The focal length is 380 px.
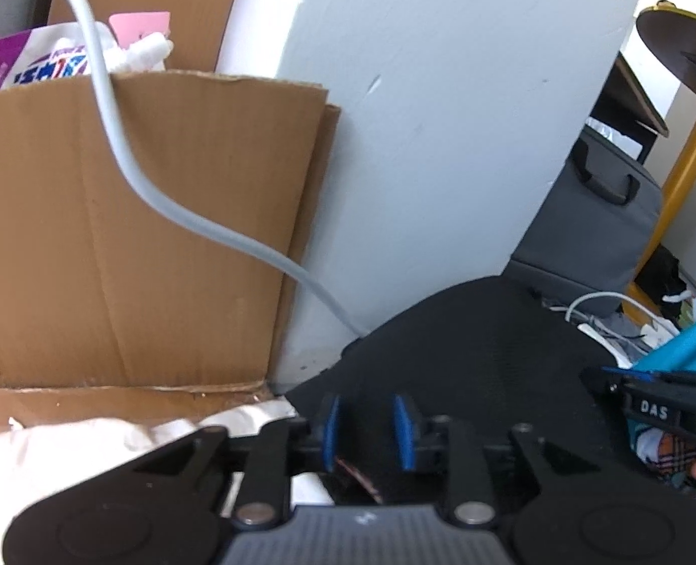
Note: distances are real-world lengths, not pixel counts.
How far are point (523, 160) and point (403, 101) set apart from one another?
110 millimetres

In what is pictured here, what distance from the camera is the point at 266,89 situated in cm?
13.4

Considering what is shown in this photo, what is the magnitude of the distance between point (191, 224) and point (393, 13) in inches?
5.41

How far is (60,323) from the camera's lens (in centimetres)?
17.7

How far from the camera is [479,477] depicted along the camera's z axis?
66 millimetres

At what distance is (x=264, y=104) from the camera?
13.8 cm

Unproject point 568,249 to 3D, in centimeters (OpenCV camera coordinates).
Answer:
(34.9, -5.9, 51.1)

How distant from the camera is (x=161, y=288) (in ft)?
0.610

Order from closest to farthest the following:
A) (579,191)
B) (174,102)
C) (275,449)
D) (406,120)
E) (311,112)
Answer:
(275,449), (174,102), (311,112), (406,120), (579,191)

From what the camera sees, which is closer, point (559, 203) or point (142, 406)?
point (142, 406)

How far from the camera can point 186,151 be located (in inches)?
5.49

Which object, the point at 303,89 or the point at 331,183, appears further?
the point at 331,183

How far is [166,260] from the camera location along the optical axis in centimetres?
17.6

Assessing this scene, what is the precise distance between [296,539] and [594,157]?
1.997ft

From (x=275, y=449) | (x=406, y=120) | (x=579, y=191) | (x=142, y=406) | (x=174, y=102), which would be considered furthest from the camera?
(x=579, y=191)

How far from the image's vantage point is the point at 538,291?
0.526m

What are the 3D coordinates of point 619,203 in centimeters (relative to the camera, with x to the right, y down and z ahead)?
(43.4, -14.0, 46.9)

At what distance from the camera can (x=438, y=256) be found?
10.42 inches

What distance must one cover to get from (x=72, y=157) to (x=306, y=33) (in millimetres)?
119

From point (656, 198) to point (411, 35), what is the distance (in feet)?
2.078

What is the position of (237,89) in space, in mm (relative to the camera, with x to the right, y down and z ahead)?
(-45, -79, 131)

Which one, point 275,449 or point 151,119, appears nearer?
point 275,449

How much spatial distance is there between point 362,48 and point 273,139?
2.53 inches
